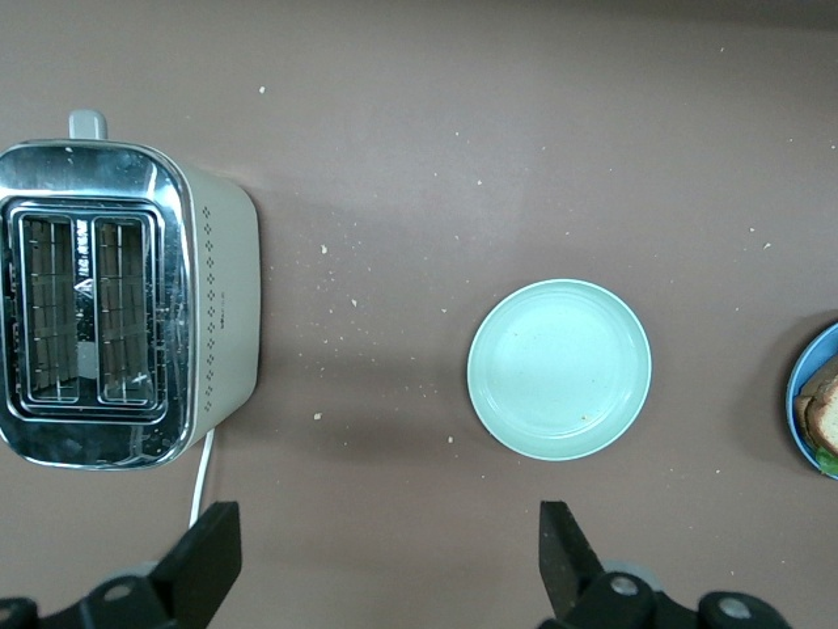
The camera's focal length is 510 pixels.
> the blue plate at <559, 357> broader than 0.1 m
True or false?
True.
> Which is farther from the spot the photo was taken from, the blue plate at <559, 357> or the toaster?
The blue plate.
